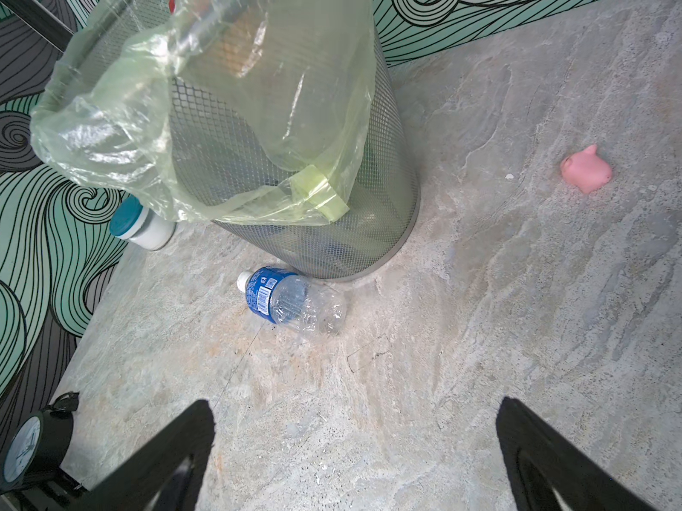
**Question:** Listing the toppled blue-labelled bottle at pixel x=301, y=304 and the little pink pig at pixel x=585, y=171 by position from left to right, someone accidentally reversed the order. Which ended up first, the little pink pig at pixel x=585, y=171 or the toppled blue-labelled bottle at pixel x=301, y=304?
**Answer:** the little pink pig

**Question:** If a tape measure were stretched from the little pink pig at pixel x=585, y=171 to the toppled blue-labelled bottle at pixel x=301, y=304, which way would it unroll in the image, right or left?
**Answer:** left

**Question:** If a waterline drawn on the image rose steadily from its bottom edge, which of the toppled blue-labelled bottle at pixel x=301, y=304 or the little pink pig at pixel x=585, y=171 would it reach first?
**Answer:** the toppled blue-labelled bottle

